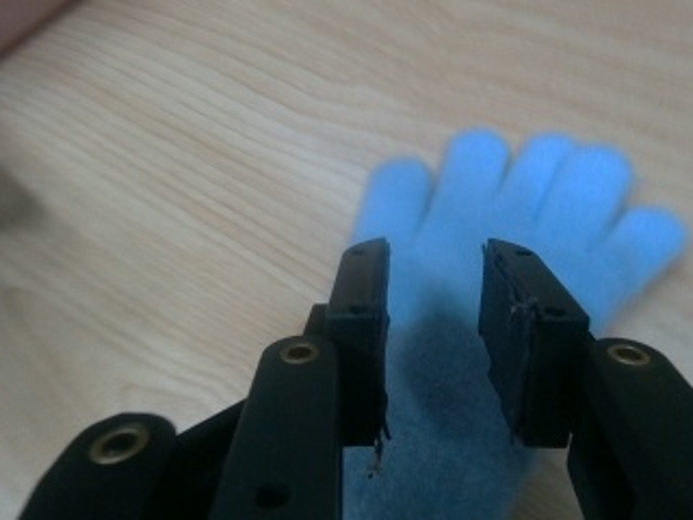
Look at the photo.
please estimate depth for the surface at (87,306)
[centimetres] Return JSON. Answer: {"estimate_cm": 15.7}
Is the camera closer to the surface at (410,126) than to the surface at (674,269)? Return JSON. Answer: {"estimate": false}
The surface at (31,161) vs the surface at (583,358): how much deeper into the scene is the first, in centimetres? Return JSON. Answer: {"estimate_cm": 12.1}
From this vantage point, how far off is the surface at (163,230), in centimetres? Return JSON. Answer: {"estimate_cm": 16.4}
